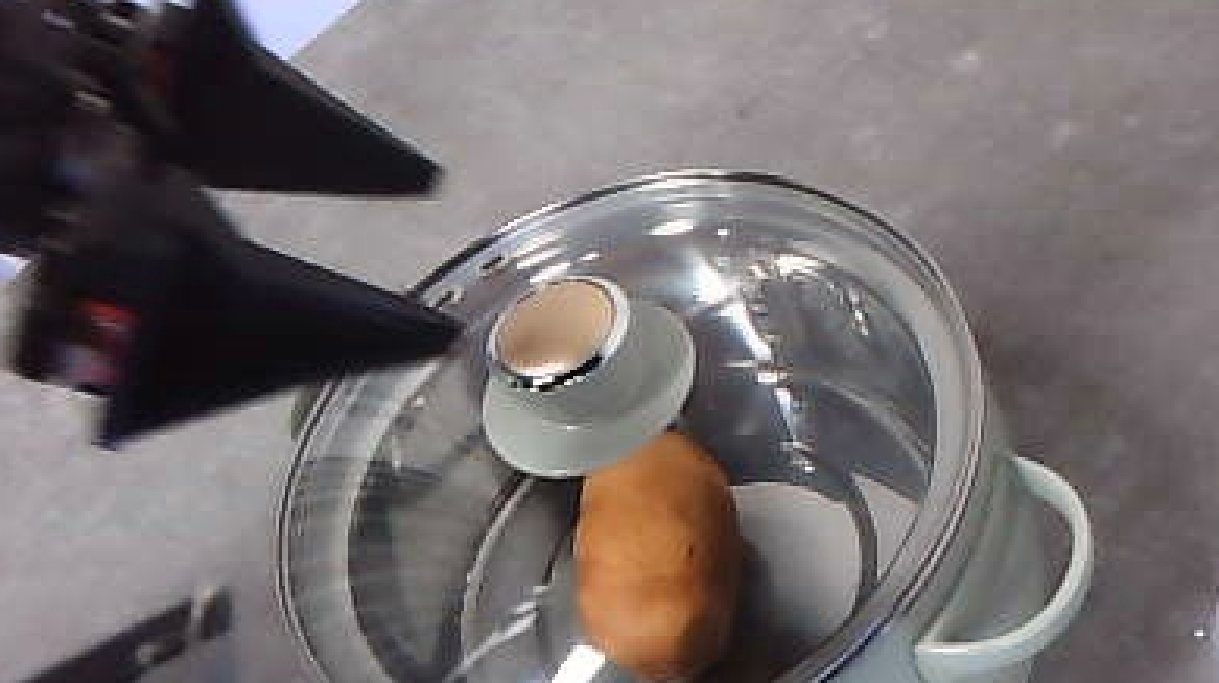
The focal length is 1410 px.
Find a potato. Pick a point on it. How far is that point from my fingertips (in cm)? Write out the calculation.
Where the fingertips would meet: pixel (741, 628), depth ≈ 13.4 cm
Potato: pixel (659, 546), depth ≈ 47.0 cm
Forward = object depth − fingertip depth = 47.0 − 13.4 = 33.6 cm
Right of the fingertips ≈ -2.8 cm
Down from the fingertips ≈ 3.8 cm
Total distance = √(forward² + right² + down²) = √(33.6² + (-2.8)² + 3.8²) = 33.9 cm
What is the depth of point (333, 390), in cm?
49.5
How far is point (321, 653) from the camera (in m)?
0.441
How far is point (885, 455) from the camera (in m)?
0.523
